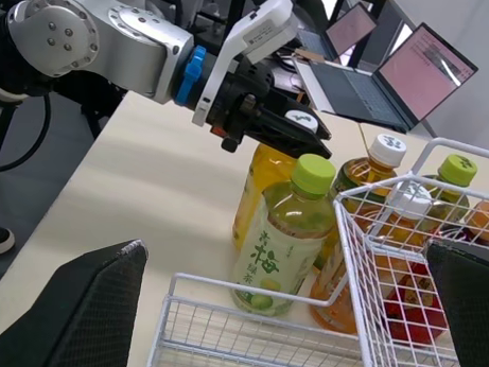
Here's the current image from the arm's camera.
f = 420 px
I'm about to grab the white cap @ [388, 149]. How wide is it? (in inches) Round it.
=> Approx. 1 in
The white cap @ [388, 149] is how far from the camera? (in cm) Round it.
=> Approx. 35 cm
